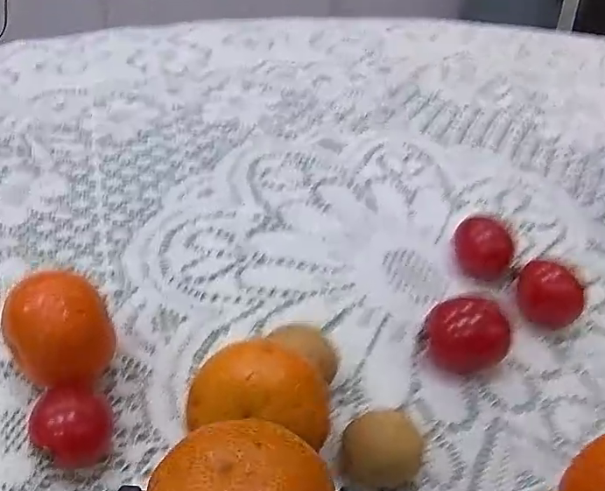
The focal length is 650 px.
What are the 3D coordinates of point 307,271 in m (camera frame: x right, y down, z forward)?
(0.002, 0.011, 0.288)

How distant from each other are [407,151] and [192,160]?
4.84 inches

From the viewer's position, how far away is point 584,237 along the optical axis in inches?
12.96

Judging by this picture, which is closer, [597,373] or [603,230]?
[597,373]

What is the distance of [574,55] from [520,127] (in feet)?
0.635

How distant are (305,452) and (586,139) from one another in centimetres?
35.8

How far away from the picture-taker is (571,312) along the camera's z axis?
26.2 cm

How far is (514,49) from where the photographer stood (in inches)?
21.10

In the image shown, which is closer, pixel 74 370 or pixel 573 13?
pixel 74 370

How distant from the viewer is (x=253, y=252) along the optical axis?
296 millimetres

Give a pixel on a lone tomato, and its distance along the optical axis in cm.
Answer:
(71, 426), 19.3 cm

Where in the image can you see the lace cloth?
(69, 157)

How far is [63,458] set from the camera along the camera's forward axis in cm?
19.0

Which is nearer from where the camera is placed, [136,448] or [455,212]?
[136,448]

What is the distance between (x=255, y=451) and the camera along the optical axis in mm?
141

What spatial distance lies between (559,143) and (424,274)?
0.184 metres

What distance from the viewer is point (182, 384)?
0.234m

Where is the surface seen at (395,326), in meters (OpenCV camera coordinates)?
(0.038, 0.032, 0.265)

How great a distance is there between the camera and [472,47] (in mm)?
523
